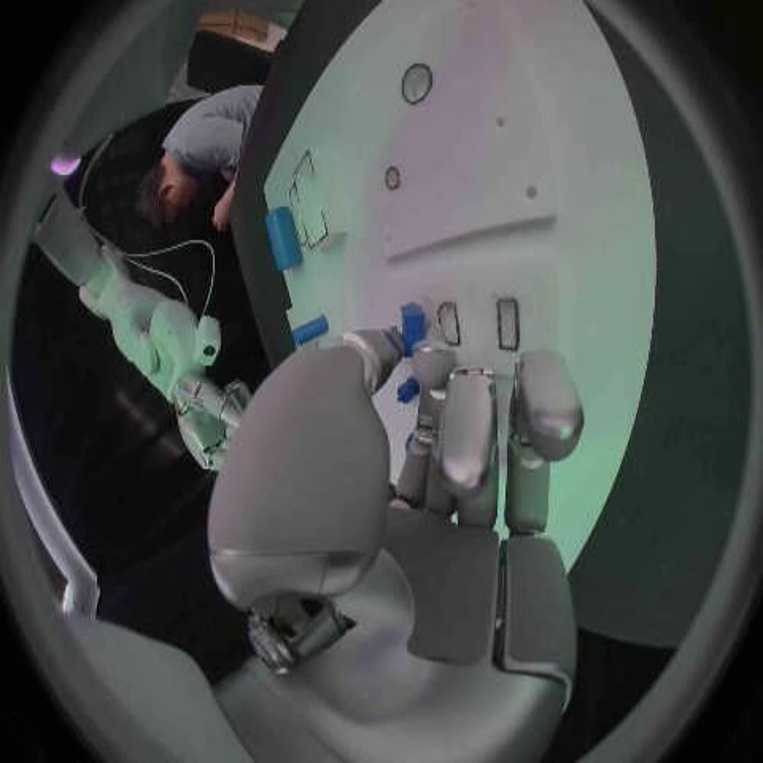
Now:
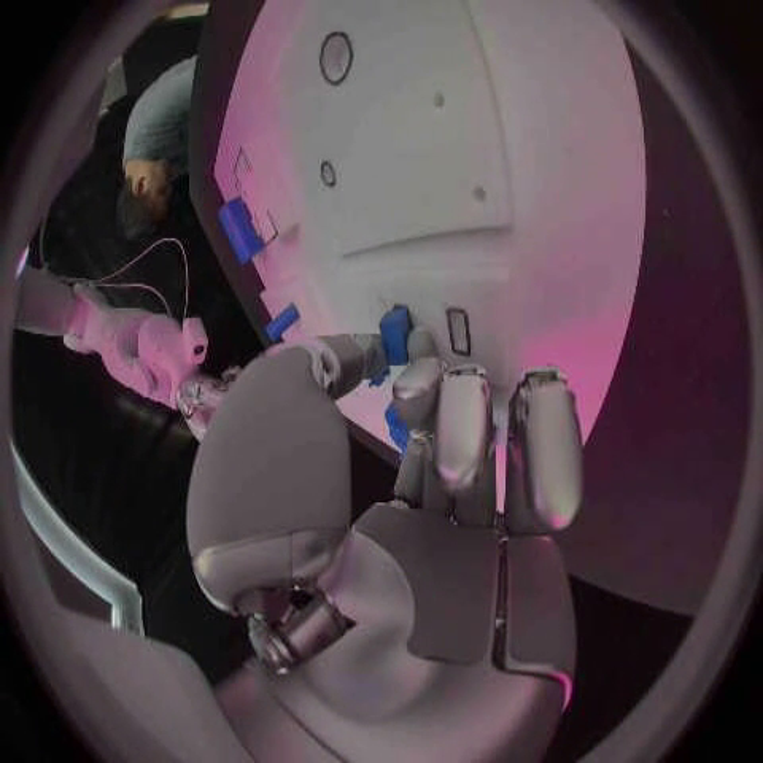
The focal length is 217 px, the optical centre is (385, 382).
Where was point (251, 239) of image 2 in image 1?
[292, 246]
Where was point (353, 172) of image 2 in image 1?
[420, 173]
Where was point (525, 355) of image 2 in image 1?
[568, 347]
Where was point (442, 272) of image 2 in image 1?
[494, 265]
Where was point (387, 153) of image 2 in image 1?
[454, 158]
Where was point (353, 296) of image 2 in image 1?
[394, 301]
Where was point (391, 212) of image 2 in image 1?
[452, 208]
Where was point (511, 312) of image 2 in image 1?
[556, 301]
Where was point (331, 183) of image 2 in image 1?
[394, 186]
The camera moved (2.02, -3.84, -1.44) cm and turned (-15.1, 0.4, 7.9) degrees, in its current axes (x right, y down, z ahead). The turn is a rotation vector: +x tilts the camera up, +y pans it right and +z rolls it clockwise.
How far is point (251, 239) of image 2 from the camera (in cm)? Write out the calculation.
Match in image 1: (292, 246)
Lens distortion: too large to triangulate
Estimated depth: about 19.1 cm
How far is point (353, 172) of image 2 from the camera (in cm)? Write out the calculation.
Match in image 1: (420, 173)
Lens distortion: small
Corrected for the turn = (420, 173) rotated by (15.1, -0.4, -7.9) degrees = (386, 16)
Disparity in y = 16 - 172 = -156 px
Pixels from centre = 16 - 382 = -366 px
Depth = (focal length * move down - pixels from centre * move ahead) / disparity = (217 * (-3.84) - (-366) * (-1.44)) / (-156) = (-833.28 - 527.04) / (-156) = -1360.32 / (-156) = 8.7 cm
